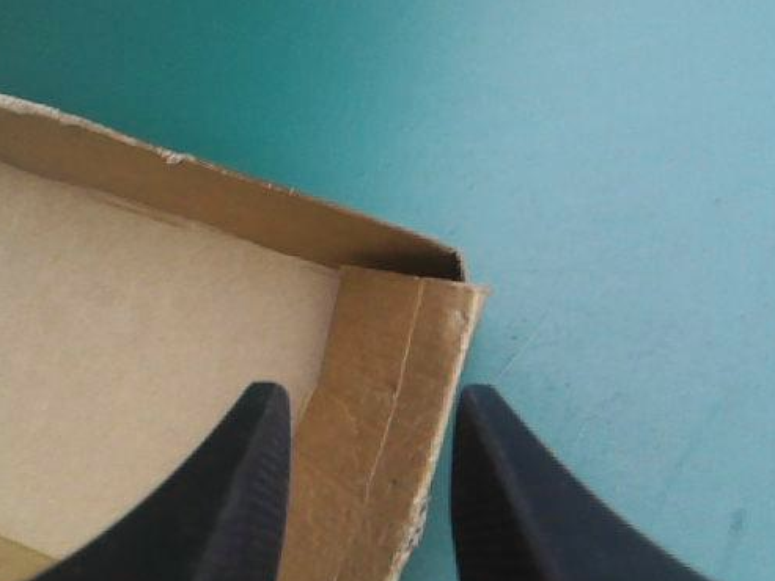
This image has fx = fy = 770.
> Along the line the hand is pointing, how far ahead of the fingertips does the box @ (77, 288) lie? Tell me briefly.
About 0.224 m.
> Operator question: is the box to the gripper's left in this view? Return a boolean.
true
